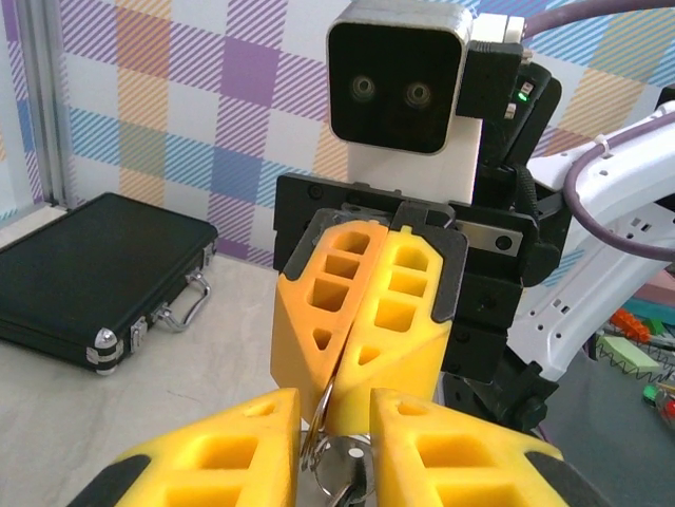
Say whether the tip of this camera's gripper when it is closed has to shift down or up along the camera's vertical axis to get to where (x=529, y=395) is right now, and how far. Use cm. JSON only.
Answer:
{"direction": "down", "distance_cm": 10.9}

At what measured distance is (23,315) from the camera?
44.0 centimetres

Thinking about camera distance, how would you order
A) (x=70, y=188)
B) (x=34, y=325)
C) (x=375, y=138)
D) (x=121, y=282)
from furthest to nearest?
(x=70, y=188), (x=121, y=282), (x=34, y=325), (x=375, y=138)

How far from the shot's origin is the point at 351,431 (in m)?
0.100

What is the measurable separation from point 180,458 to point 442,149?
4.72 inches

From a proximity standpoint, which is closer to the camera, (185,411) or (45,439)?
(45,439)

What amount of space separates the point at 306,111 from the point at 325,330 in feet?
2.047

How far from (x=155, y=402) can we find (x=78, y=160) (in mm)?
539

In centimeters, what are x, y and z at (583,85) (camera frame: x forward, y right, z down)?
(60.4, 37.2, -25.0)

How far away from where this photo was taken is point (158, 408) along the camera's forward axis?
0.453m

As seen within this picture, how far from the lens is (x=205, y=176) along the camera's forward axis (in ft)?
2.475

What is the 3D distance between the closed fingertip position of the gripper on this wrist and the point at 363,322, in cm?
2.5

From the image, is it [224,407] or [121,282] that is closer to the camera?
[224,407]

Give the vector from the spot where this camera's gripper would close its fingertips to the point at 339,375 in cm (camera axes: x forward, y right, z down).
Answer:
(0.5, 0.1, -0.7)

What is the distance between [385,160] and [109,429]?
1.374ft

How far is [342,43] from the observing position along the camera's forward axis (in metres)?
0.128

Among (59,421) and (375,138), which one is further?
(59,421)

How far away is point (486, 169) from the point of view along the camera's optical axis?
0.717 feet

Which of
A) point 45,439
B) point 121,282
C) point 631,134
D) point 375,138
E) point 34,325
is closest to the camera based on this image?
point 375,138

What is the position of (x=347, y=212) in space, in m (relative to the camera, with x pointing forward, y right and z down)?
(0.145, 0.006, -0.015)

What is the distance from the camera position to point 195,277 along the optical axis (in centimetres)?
62.1

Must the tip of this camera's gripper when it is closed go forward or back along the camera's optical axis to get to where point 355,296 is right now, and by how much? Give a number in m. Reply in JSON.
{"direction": "forward", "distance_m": 0.022}

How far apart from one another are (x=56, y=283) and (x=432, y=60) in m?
0.514

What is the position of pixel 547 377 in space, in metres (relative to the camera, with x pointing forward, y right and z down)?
(0.418, 0.220, 0.125)

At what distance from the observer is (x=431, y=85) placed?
128 mm

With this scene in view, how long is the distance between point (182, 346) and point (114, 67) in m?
0.485

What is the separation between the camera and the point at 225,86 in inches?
26.52
